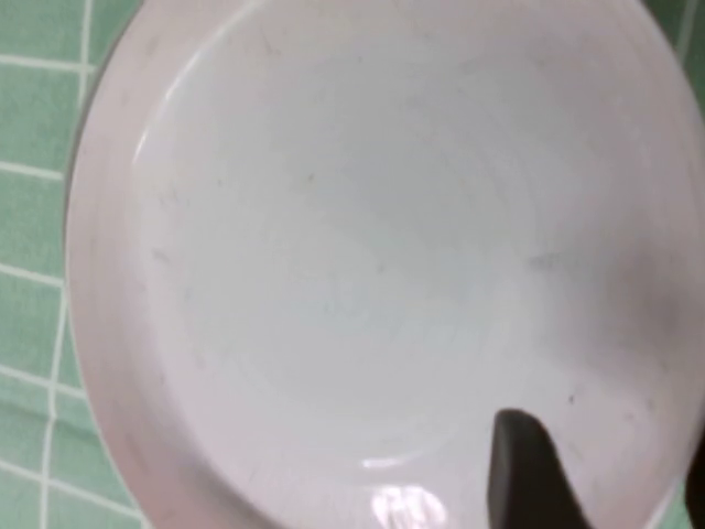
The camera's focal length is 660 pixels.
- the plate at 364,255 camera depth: 19.9 centimetres
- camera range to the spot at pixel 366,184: 19.5 centimetres
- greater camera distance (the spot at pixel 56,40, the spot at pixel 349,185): the spot at pixel 56,40
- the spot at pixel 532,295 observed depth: 18.3 centimetres
